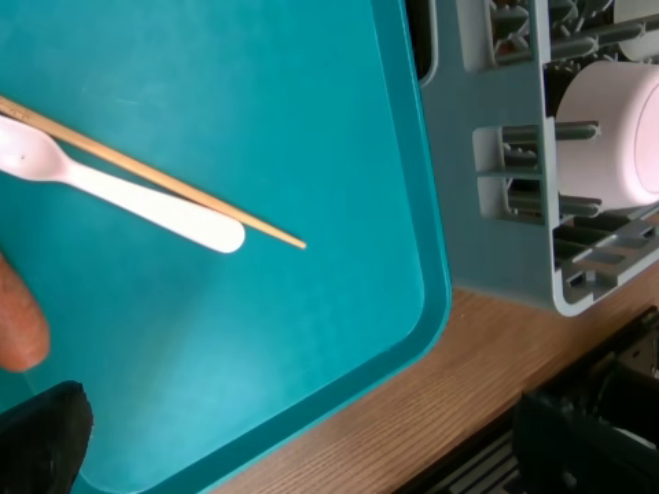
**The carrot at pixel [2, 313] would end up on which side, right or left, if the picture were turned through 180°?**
right

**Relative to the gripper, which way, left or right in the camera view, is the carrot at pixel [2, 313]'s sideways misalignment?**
left

